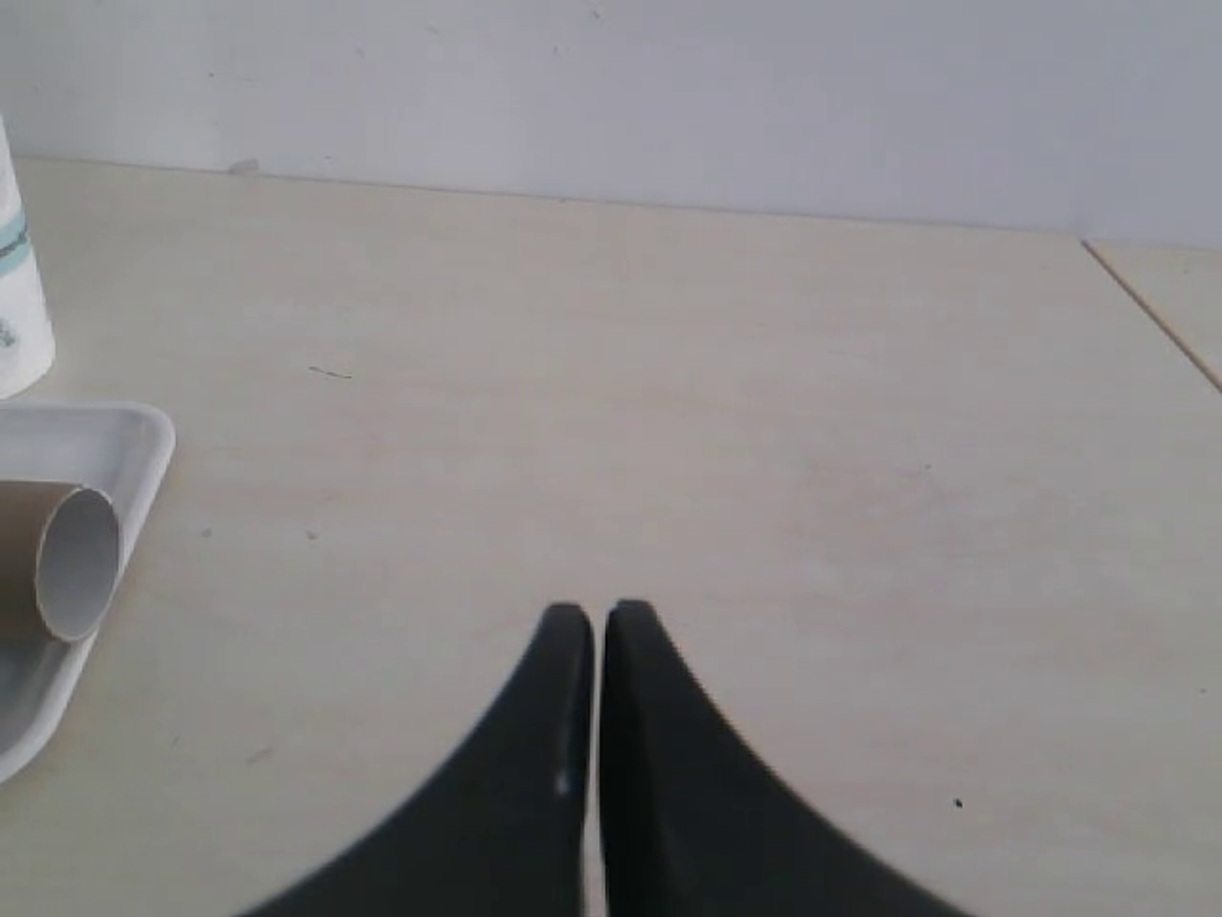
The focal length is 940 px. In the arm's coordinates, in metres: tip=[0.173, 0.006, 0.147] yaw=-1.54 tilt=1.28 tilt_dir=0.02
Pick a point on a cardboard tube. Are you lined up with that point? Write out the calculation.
Cardboard tube: at (62, 533)
Where the gripper would land, going straight down: below the picture
Offset right in the picture ≈ -0.168 m
Offset up in the picture ≈ 0.148 m
Picture right, in the arm's axes = (cos(yaw), sin(yaw)) = (cos(-1.54), sin(-1.54)) = (0.031, -1.000)
Picture up, in the arm's axes = (-sin(yaw), cos(yaw)) = (1.000, 0.031)
Move = offset right · picture right + offset up · picture up = -0.168 · (0.031, -1.000) + 0.148 · (1.000, 0.031) = (0.143, 0.173) m
New position = tip + move = (0.173, 0.006) + (0.143, 0.173) = (0.316, 0.179) m
Distance to move = √(0.143² + 0.173²) = 0.224 m
Lined up (within 0.02 m)? 0.224 ≥ 0.02, so no
